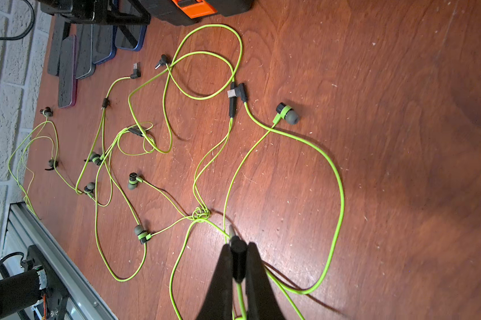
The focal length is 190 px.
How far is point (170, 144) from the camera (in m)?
0.236
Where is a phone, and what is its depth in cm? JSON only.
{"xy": [67, 61], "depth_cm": 41.0}
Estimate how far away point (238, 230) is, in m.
0.198
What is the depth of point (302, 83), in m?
0.176
